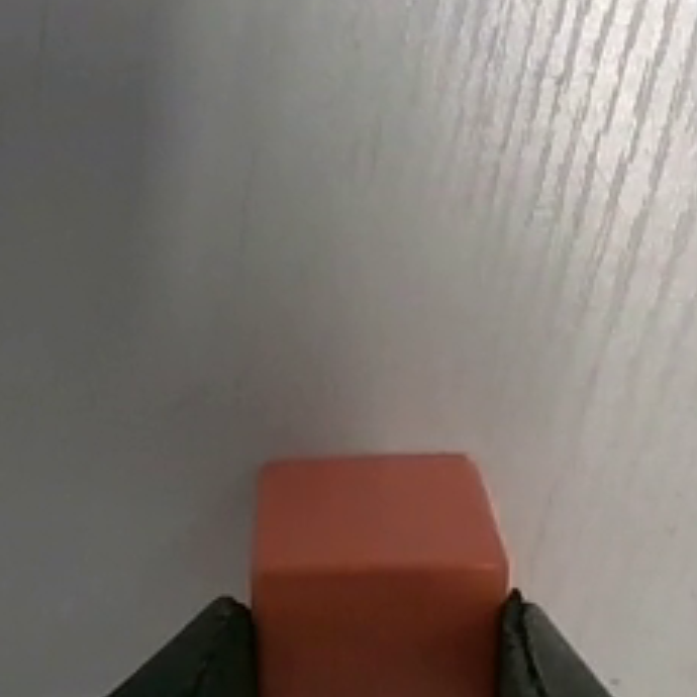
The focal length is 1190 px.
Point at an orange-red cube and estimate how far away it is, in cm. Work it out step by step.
Position in the image: (377, 553)
Edges: (256, 612), (498, 612)
Span in pixels = 498 - 256 = 242 px
Actual span ≈ 2.8 cm
Distance from the camera = focal length · actual span / span in pixels = 1190 · 2.8 / 242 = 13.8 cm
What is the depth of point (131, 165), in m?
0.145
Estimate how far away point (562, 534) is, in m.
0.171
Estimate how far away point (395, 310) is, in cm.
15.5
